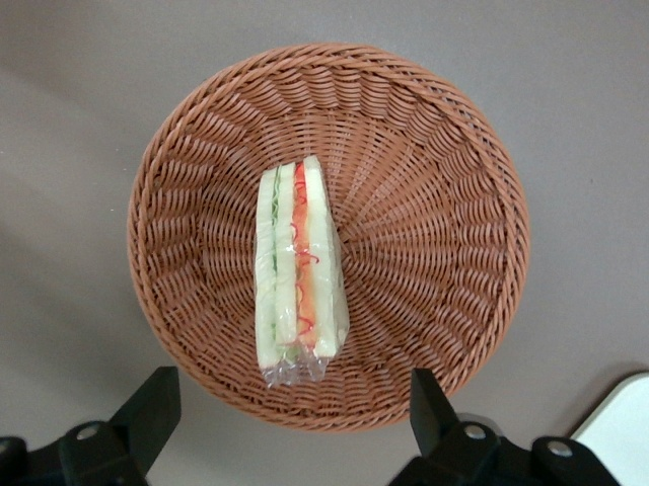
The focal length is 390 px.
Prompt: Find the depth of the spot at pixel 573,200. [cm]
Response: 31.8 centimetres

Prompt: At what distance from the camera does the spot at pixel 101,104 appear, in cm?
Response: 32.4 centimetres

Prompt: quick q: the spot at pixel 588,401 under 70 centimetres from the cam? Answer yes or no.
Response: Yes

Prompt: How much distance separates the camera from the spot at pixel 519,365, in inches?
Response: 14.0 inches

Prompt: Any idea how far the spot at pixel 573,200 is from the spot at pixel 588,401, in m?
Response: 0.188 metres

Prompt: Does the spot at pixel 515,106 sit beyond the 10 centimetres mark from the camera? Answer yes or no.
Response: Yes

